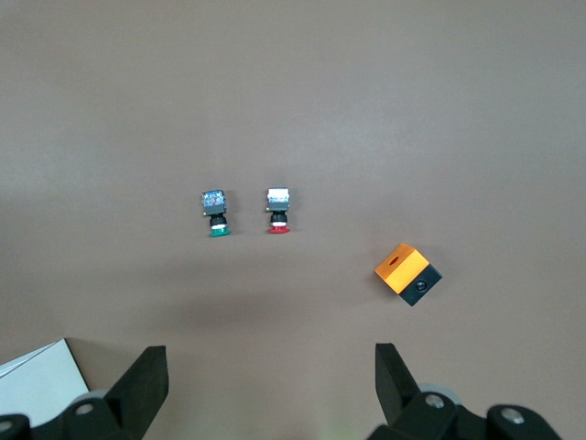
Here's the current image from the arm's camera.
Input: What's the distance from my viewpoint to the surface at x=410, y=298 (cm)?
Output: 57.4 centimetres
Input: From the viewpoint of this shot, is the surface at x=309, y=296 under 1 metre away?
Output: yes
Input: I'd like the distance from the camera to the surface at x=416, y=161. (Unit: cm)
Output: 62.8 centimetres
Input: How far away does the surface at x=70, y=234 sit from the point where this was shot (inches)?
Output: 25.2 inches
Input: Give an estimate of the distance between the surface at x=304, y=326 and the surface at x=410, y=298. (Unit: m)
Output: 0.204 metres
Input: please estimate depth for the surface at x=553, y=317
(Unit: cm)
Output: 65.7 centimetres
